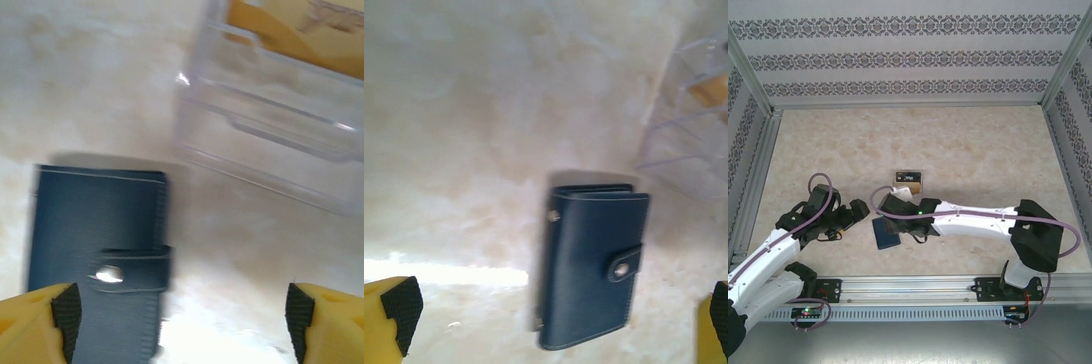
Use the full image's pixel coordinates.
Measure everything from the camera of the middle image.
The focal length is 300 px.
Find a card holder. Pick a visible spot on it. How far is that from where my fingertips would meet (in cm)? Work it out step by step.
Where the fingertips would meet: pixel (566, 293), depth ≈ 9.4 cm
Card holder: pixel (591, 265), depth ≈ 19.3 cm
Forward = object depth - fingertip depth = 19.3 - 9.4 = 9.9 cm
Right of the fingertips ≈ 1.7 cm
Down from the fingertips ≈ 1.8 cm
Total distance = sqrt(forward^2 + right^2 + down^2) = sqrt(9.9^2 + 1.7^2 + 1.8^2) = 10.2 cm
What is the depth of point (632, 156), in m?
0.22
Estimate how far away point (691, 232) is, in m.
0.29
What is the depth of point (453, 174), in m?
0.15
